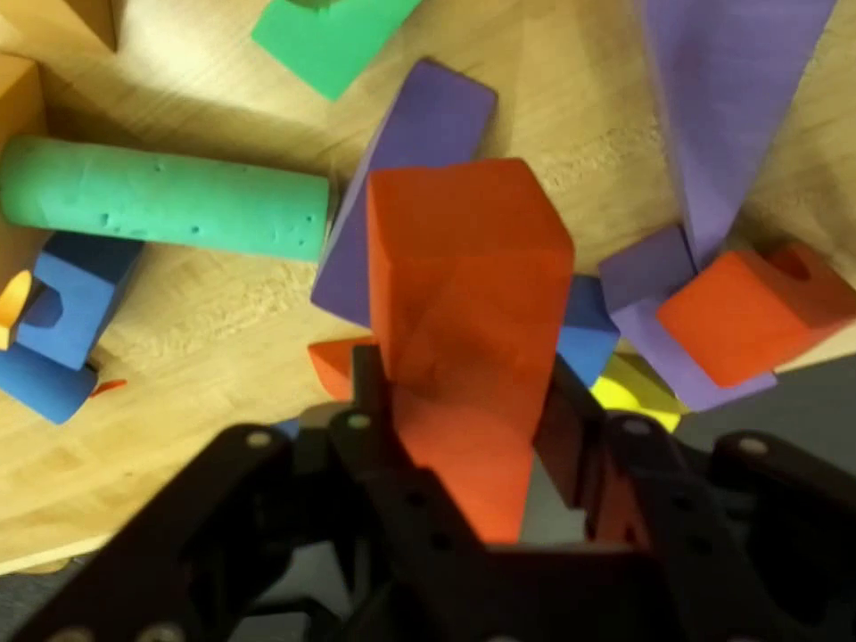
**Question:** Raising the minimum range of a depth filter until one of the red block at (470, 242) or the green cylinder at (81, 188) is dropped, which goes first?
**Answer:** the red block

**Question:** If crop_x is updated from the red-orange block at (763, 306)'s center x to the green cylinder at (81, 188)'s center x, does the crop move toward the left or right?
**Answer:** left

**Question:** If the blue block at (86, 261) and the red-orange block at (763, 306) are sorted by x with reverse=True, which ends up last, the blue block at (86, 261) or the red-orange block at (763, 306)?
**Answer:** the blue block

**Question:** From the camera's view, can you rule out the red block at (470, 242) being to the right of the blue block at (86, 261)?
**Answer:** no

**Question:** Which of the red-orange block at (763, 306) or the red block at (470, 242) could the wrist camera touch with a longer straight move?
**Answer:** the red-orange block

